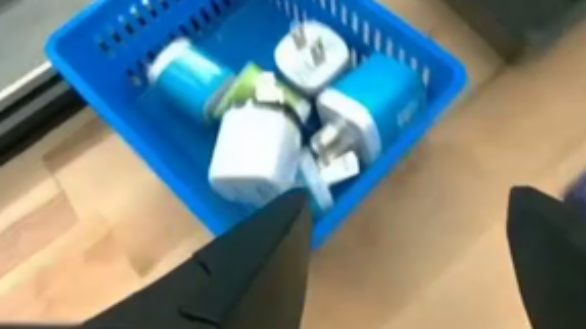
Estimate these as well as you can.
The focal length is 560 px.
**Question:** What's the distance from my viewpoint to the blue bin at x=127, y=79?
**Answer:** 10.8 inches

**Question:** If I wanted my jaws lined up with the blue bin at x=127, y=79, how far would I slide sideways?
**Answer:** left: 5.0 inches

